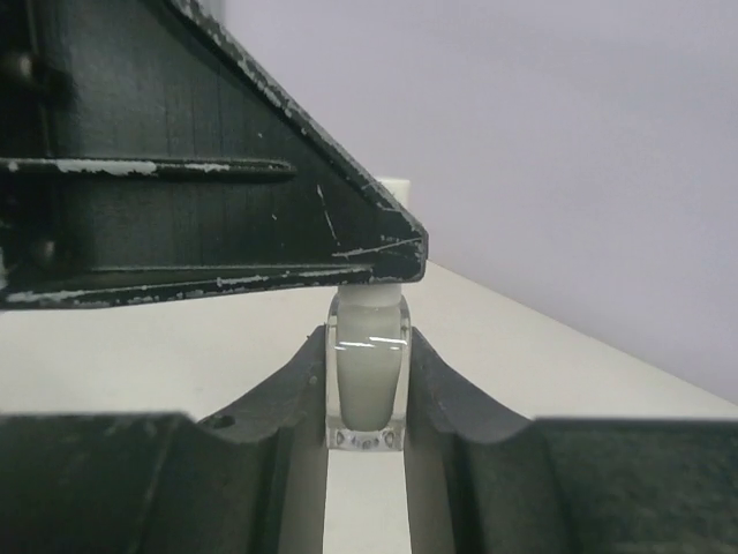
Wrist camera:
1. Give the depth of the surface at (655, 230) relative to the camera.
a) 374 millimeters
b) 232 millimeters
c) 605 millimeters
c
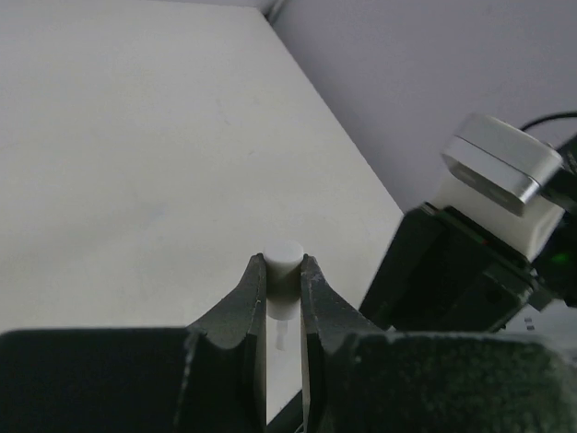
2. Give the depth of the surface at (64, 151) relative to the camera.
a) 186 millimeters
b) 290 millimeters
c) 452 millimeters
c
